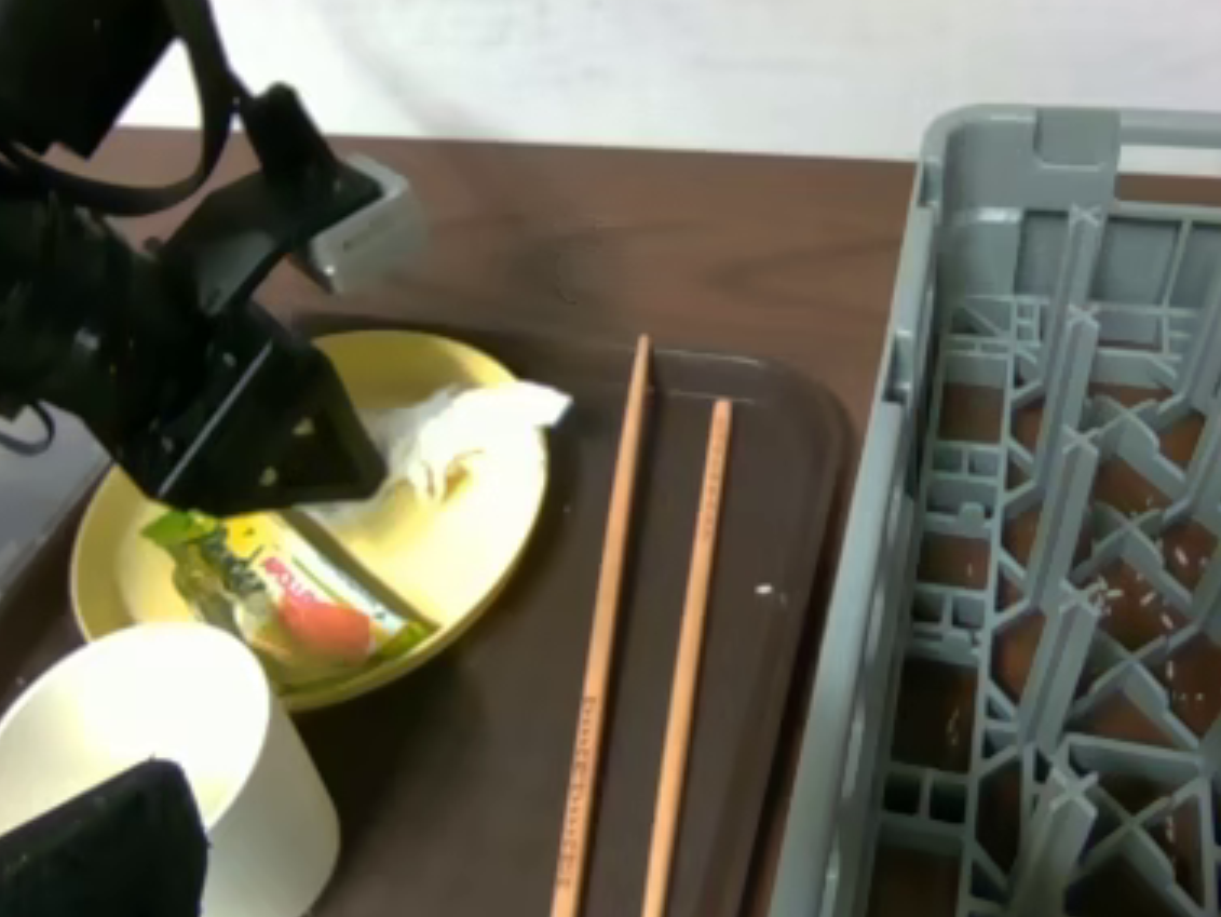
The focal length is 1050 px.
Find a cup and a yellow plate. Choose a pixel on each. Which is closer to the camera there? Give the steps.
Cup: pixel (163, 695), depth ≈ 29.2 cm
Yellow plate: pixel (435, 549), depth ≈ 40.5 cm
Compare the depths: 29.2 < 40.5
Closer to the camera: cup
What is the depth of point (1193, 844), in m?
0.295
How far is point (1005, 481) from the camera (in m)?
0.390
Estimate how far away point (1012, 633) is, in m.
0.350
